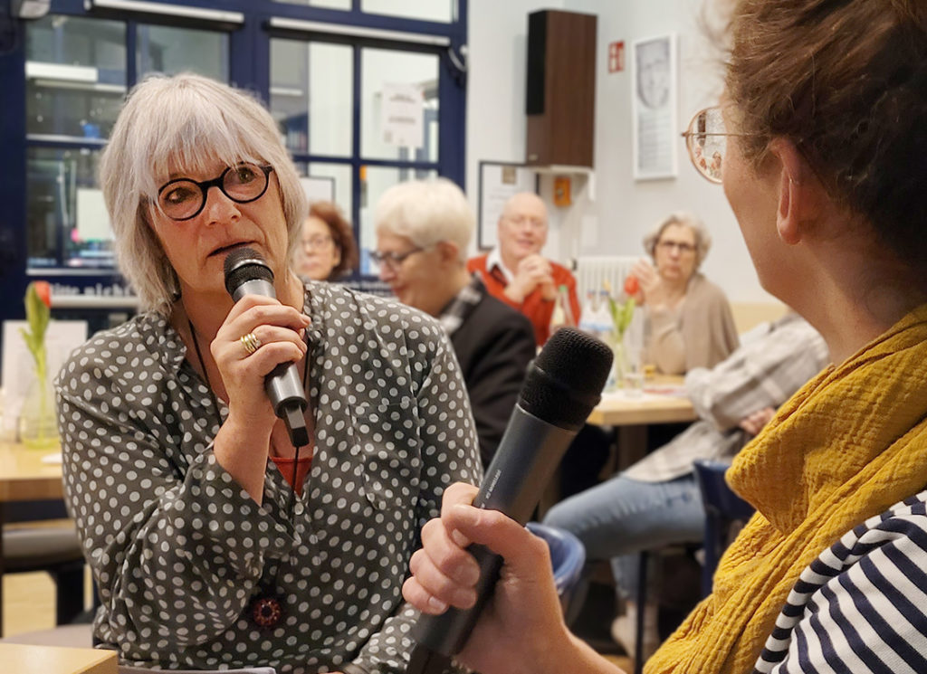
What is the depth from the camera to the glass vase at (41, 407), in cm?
257.0
